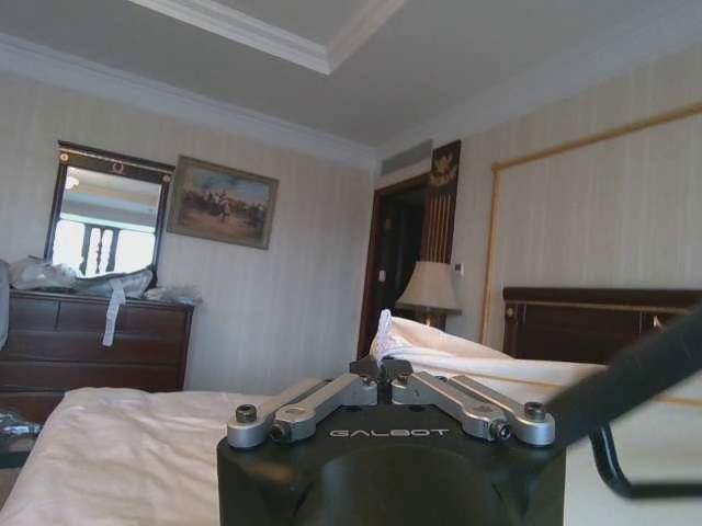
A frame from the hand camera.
Operator: Along the viewing direction, how far away is the surface at (561, 111)?
Robot: 8.0 feet
Operator: Camera-to-surface at (110, 84) range?
Robot: 10.4 feet
Operator: I need to know if the surface at (483, 284) is closer than 7 feet to the camera. Yes or no?
Robot: No
Operator: Along the optical axis, what's the offset from the surface at (92, 236) to the surface at (302, 364)?
Robot: 2.6 feet
